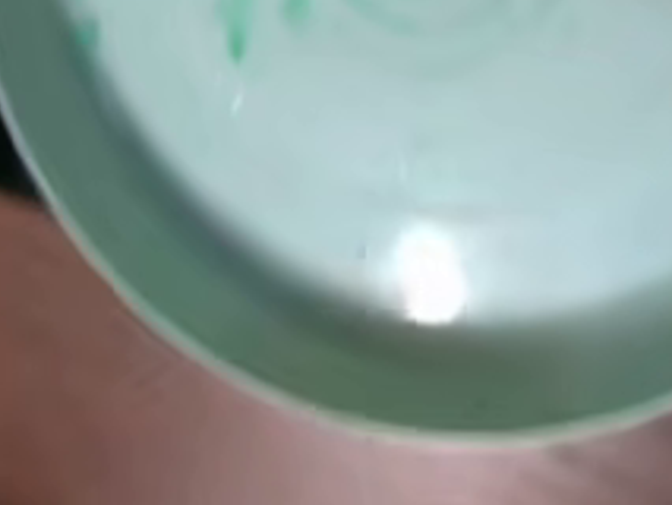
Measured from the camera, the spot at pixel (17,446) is 31 cm away.
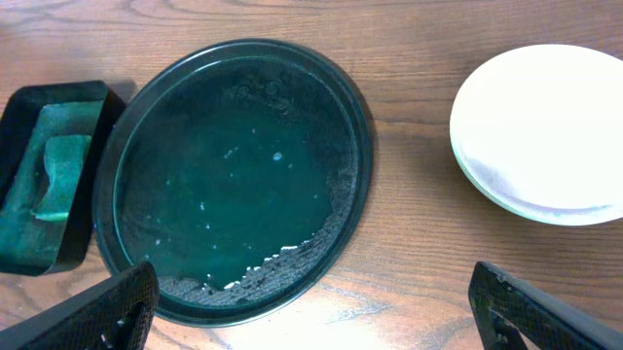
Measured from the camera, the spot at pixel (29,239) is 43 cm away.
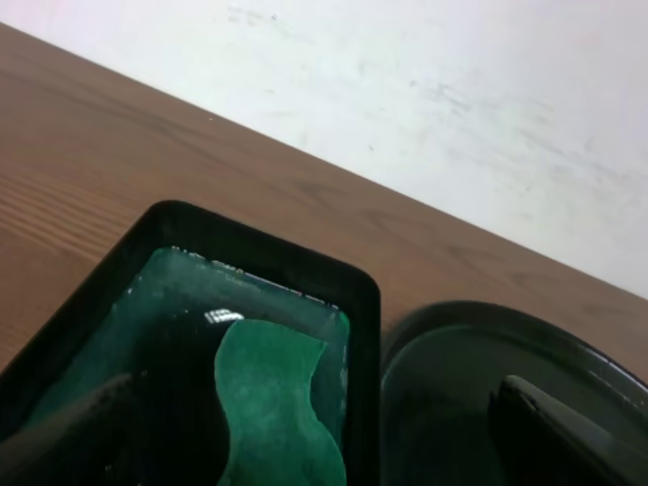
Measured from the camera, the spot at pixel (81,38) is 56 cm away.
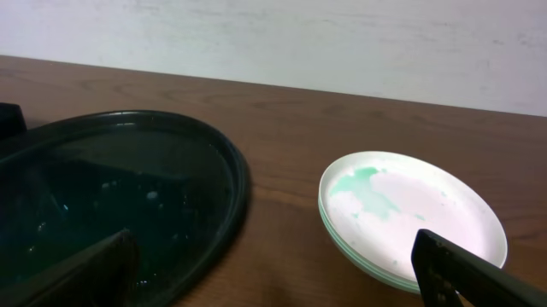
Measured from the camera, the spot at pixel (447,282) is 7 cm away.
